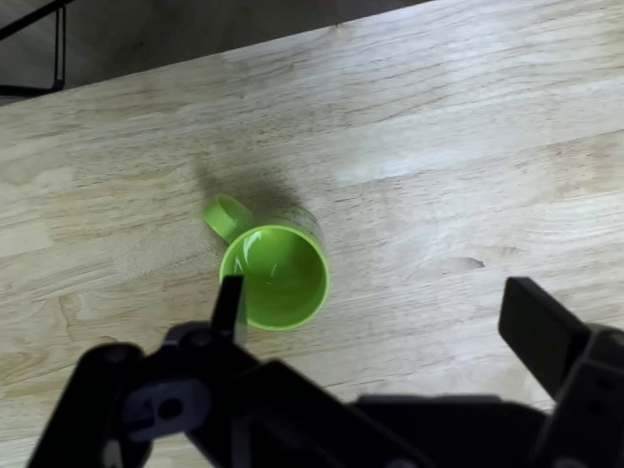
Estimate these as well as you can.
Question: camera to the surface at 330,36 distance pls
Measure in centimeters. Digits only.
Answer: 41.1

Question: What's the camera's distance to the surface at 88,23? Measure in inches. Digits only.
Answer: 41.6

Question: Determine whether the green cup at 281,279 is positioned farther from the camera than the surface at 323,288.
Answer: yep

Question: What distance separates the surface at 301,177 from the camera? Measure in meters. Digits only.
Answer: 0.441

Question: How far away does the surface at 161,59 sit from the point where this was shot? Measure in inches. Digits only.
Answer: 42.3

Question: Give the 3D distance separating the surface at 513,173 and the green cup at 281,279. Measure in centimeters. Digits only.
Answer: 23.2

